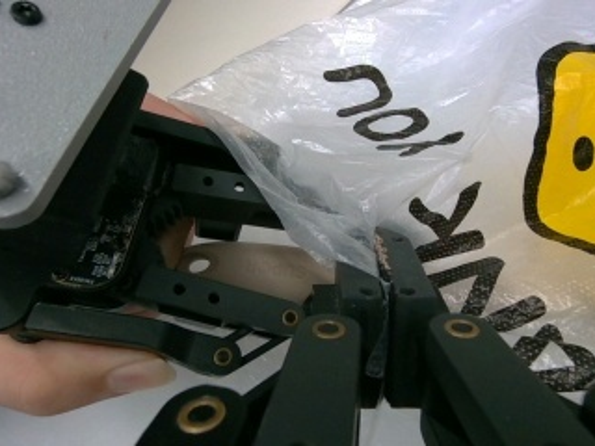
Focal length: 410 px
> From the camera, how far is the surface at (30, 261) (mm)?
89 mm
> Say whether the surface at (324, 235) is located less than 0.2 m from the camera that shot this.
yep
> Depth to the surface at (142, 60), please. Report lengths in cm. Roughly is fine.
34 cm
